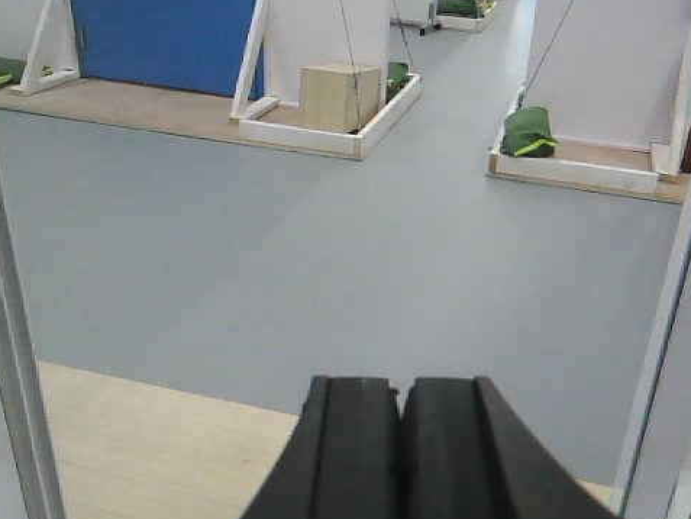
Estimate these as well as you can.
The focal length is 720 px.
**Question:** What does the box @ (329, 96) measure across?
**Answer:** roughly 0.27 meters

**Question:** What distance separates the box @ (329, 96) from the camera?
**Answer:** roughly 2.85 meters

